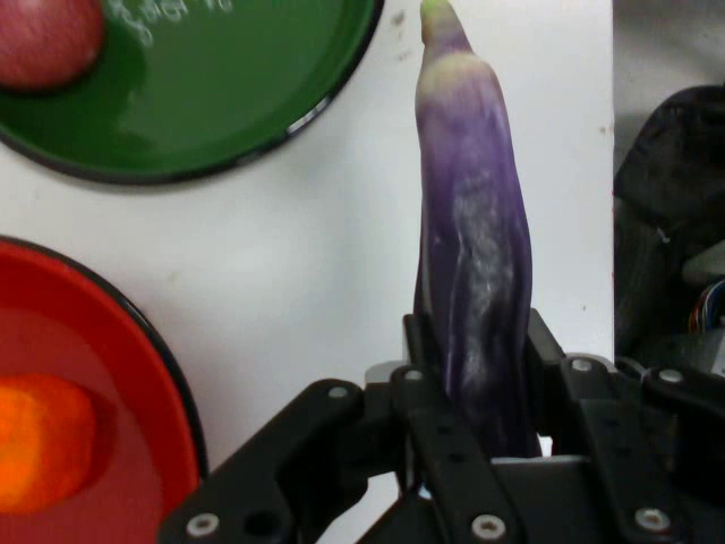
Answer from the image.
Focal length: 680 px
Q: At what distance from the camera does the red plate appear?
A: 0.314 m
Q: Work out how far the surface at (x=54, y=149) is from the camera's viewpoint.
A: 0.327 m
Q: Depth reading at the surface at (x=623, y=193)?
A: 0.752 m
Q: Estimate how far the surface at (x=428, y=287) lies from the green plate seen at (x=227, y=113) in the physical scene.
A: 0.198 m
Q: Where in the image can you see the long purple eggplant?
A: (x=475, y=249)
